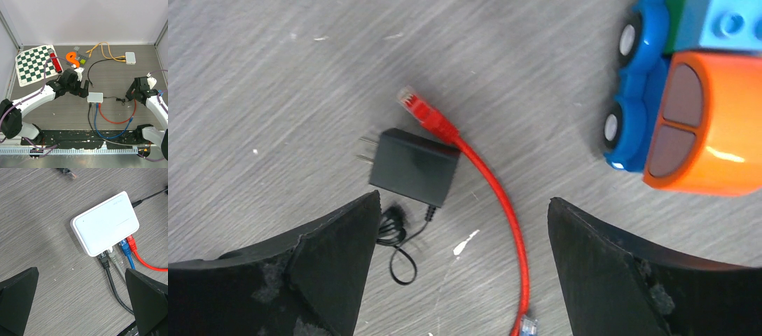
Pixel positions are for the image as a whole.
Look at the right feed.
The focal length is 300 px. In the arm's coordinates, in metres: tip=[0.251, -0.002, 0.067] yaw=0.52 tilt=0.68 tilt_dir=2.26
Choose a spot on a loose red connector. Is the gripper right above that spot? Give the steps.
Loose red connector: at (424, 112)
Going straight down, the gripper lands at: (473, 175)
Gap right in the image ≈ -0.029 m
Gap up in the image ≈ 0.042 m
Image right, in the arm's axes = (cos(yaw), sin(yaw)) = (cos(0.52), sin(0.52)) = (0.868, 0.497)
Image up, in the arm's axes = (-sin(yaw), cos(yaw)) = (-0.497, 0.868)
Move = gap right · image right + gap up · image up = -0.029 · (0.868, 0.497) + 0.042 · (-0.497, 0.868) = (-0.046, 0.022) m
Target = tip + move = (0.251, -0.002) + (-0.046, 0.022) = (0.205, 0.020) m
Length of the move = √((-0.046)² + 0.022²) = 0.051 m
Lined up (within 0.02 m)? 0.051 ≥ 0.02, so no
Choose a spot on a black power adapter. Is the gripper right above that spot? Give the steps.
Black power adapter: at (414, 166)
Going straight down, the gripper lands at: (473, 175)
Gap right in the image ≈ -0.033 m
Gap up in the image ≈ 0.011 m
Image right, in the arm's axes = (cos(yaw), sin(yaw)) = (cos(0.52), sin(0.52)) = (0.868, 0.497)
Image up, in the arm's axes = (-sin(yaw), cos(yaw)) = (-0.497, 0.868)
Move = gap right · image right + gap up · image up = -0.033 · (0.868, 0.497) + 0.011 · (-0.497, 0.868) = (-0.034, -0.007) m
Target = tip + move = (0.251, -0.002) + (-0.034, -0.007) = (0.217, -0.009) m
Length of the move = √((-0.034)² + (-0.007)²) = 0.035 m
Lined up (within 0.02 m)? 0.035 ≥ 0.02, so no
